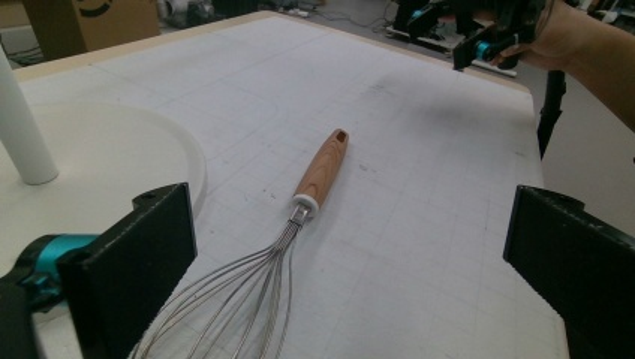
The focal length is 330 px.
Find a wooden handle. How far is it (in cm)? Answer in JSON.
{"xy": [322, 169], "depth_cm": 25.4}
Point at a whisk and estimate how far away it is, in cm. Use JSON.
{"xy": [243, 287], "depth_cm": 18.8}
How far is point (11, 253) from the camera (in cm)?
17.0
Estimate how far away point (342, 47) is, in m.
0.584
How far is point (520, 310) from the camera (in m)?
0.207
